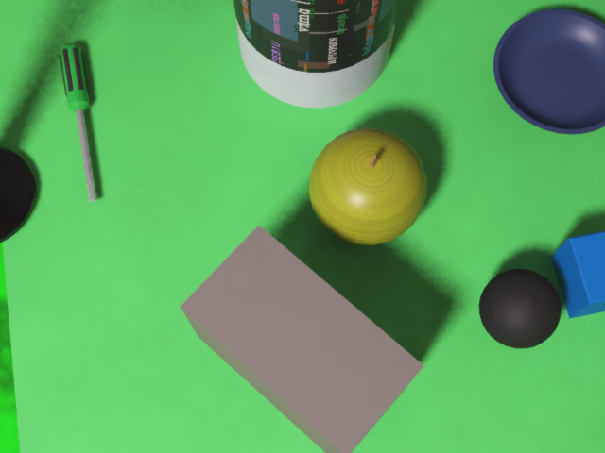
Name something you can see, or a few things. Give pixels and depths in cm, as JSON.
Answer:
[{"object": "ball", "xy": [520, 309], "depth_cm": 39.5}, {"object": "screwdriver", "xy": [78, 103], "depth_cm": 46.1}, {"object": "block", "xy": [300, 343], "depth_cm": 36.1}, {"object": "cube", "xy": [602, 272], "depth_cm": 40.6}]

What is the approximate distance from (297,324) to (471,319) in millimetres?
113

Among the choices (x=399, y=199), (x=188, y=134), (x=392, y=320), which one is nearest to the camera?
(x=399, y=199)

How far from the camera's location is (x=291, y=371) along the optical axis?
0.36 m

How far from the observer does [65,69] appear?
0.47 metres

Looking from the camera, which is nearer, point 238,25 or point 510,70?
point 238,25

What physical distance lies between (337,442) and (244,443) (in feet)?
0.26

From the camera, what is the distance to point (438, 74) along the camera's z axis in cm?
48.0

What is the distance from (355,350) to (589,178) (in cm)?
18.5

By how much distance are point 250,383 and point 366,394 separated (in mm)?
80

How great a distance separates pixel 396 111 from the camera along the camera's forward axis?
47.2 centimetres

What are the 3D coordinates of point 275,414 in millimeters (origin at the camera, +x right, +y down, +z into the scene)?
(-13, 94, 417)

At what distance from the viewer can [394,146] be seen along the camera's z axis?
1.340ft

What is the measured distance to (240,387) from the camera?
1.383ft

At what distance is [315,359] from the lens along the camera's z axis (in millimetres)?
359

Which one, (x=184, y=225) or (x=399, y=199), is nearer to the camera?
(x=399, y=199)

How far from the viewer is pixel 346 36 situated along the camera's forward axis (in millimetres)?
406

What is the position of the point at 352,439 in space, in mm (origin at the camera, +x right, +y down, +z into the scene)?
(21, 89, 348)
